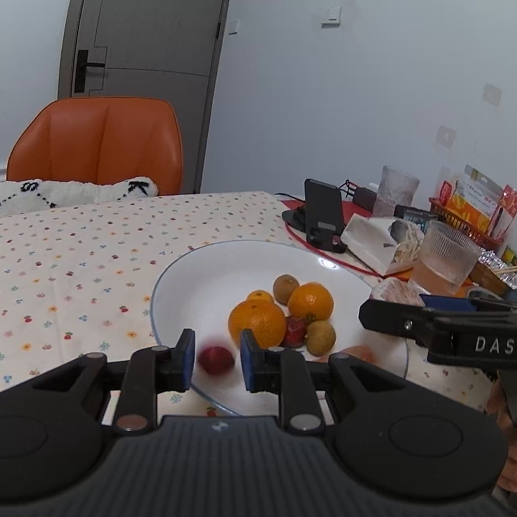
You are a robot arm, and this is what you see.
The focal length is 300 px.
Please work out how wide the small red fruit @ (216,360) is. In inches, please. Best guess: 0.9 in.
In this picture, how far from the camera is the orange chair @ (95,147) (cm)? 67.4 cm or so.
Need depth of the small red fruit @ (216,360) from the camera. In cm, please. 18.9 cm, roughly.
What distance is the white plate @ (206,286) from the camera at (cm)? Somewhere near 25.9 cm.
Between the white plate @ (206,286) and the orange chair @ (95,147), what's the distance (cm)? Looks like 61.0 cm.
